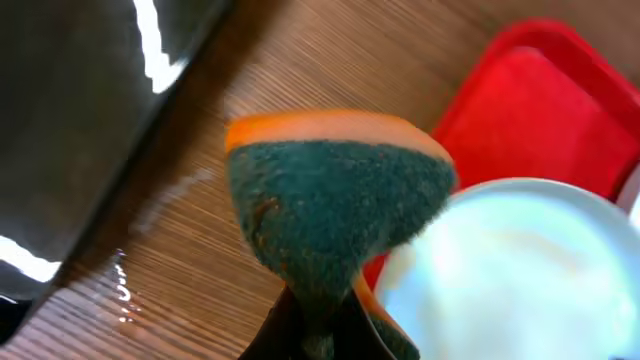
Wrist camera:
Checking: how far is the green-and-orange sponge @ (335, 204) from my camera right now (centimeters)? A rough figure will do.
Looks like 8 cm.
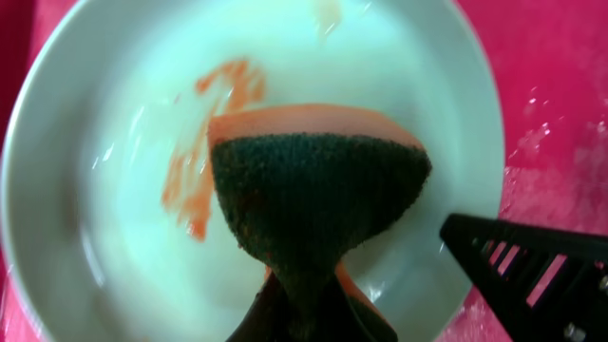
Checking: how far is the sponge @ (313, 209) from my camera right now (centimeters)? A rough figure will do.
Looks like 7 cm.
